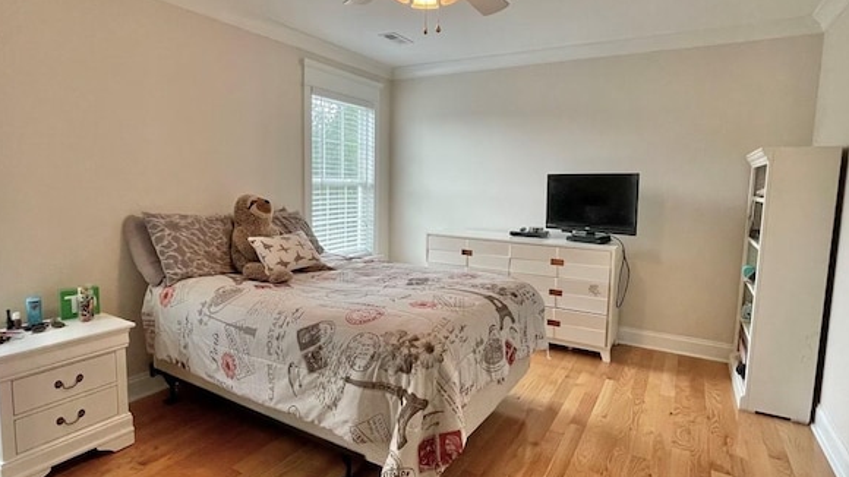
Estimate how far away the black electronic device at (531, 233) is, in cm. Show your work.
Opposite edges: (509, 231), (549, 233)
Physical span ≈ 32.5 cm
Span in the image = √((549 - 509)² + (233 - 231)²) = 40 px
Focal length ≈ 470 px
Depth = focal length × physical span / span in the image = 470 × 32.5 / 40 = 381.9 cm
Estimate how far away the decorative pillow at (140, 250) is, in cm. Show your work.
Opposite edges: (128, 215), (156, 286)
Physical span ≈ 42.5 cm
Span in the image = √((156 - 128)² + (286 - 215)²) = 76 px
Depth = focal length × physical span / span in the image = 470 × 42.5 / 76 = 262.8 cm
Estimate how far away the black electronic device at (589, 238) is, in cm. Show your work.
Opposite edges: (567, 234), (612, 239)
Physical span ≈ 34.8 cm
Span in the image = √((612 - 567)² + (239 - 234)²) = 45 px
Depth = focal length × physical span / span in the image = 470 × 34.8 / 45 = 363.5 cm
